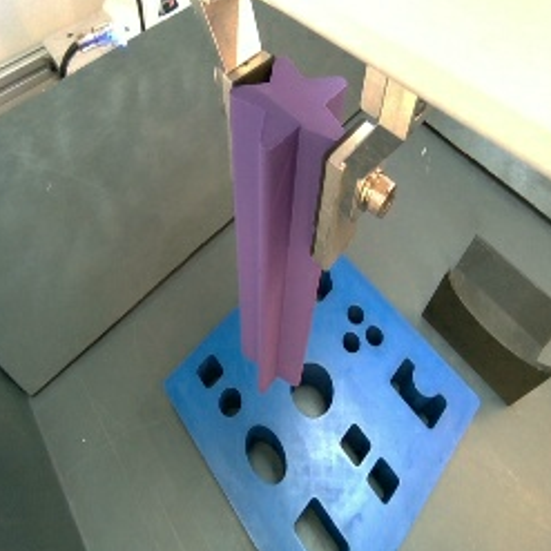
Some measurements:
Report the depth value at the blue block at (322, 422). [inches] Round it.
13 in
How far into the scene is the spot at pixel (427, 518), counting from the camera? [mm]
354 mm
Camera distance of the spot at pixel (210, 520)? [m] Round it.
0.35 m
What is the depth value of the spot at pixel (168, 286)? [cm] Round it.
46 cm
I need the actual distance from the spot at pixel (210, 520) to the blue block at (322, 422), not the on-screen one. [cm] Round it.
14 cm
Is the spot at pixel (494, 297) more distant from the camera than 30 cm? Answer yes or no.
yes
